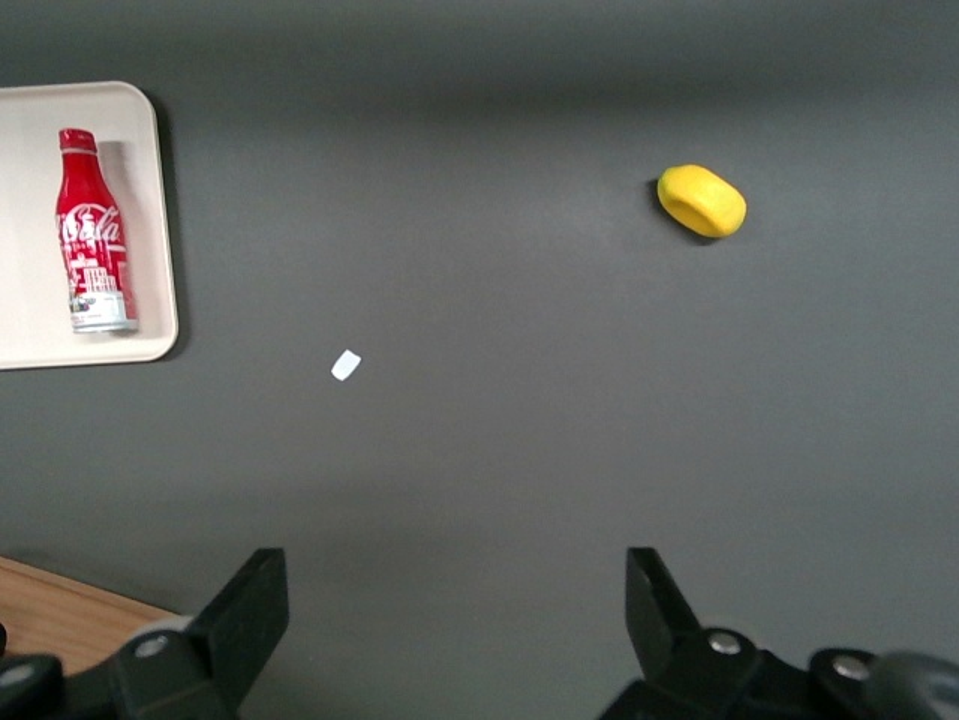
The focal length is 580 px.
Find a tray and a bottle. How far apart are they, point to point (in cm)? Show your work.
Tray: at (38, 338), depth ≈ 58.1 cm
Bottle: at (87, 216), depth ≈ 52.4 cm
Gap in the image plane ≈ 14.2 cm
Depth gap = 58.1 - 52.4 = 5.7 cm
Total distance = √(gap in the image plane² + depth gap²) = √(14.2² + 5.7²) = 15.3 cm
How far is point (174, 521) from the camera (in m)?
0.591
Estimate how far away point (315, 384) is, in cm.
58.1
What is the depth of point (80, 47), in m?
0.562
